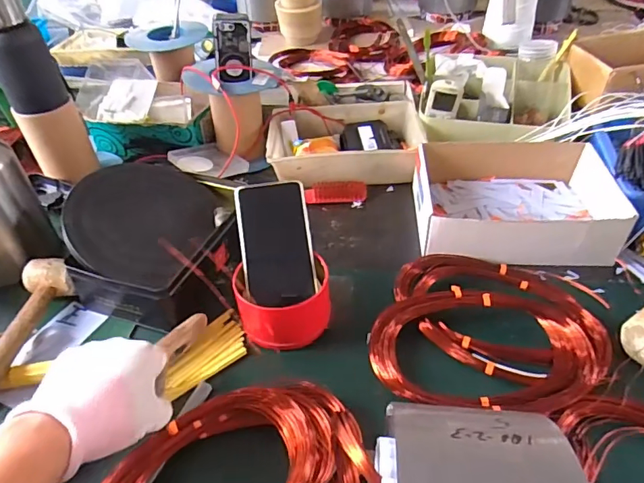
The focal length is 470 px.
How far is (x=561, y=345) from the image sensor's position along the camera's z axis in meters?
0.492

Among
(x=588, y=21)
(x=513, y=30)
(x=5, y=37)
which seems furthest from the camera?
(x=588, y=21)

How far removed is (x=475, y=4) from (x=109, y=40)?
1002 mm

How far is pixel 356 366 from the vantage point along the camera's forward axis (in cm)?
51.6

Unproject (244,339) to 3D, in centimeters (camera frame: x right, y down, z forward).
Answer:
(-8.8, 11.1, 53.5)

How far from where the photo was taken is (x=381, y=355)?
19.38 inches

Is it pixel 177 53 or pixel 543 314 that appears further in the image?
pixel 177 53

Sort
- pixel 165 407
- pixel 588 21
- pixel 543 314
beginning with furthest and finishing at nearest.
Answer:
pixel 588 21 → pixel 543 314 → pixel 165 407

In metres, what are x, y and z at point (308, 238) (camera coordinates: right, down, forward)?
(-0.016, -0.003, 0.537)

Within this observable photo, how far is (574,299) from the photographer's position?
529 mm

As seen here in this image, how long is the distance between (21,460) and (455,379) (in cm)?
38.0

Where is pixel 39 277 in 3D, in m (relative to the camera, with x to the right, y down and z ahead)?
(-0.339, 0.043, 0.567)

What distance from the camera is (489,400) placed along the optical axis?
45.7 cm

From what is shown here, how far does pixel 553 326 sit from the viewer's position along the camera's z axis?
0.502 metres

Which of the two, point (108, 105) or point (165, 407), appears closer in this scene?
point (165, 407)

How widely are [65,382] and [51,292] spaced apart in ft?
0.778

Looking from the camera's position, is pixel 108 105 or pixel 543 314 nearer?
pixel 543 314

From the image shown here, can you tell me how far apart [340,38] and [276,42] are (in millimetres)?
183

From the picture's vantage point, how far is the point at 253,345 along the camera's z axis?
0.531 m

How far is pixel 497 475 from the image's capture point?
219mm

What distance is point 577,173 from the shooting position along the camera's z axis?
27.77 inches

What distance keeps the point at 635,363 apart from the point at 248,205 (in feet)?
1.517

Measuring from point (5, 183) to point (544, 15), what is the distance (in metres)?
1.289
